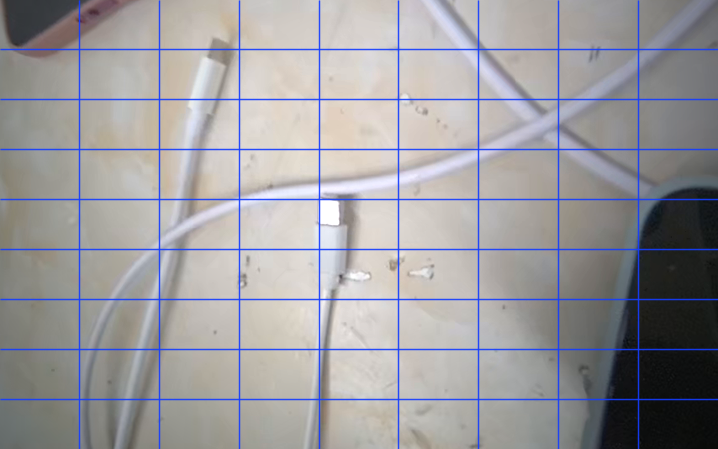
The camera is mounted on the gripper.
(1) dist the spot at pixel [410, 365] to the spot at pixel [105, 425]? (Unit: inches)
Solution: 5.1
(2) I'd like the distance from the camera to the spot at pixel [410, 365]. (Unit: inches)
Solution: 6.5
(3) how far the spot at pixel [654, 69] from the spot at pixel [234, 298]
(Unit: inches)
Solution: 5.5
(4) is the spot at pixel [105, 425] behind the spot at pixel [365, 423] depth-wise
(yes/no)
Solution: Yes
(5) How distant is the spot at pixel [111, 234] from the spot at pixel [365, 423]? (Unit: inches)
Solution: 4.7
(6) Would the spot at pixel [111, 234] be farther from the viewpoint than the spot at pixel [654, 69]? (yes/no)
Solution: Yes
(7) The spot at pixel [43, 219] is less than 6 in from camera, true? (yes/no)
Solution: No
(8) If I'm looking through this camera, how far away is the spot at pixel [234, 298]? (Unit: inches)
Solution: 7.6
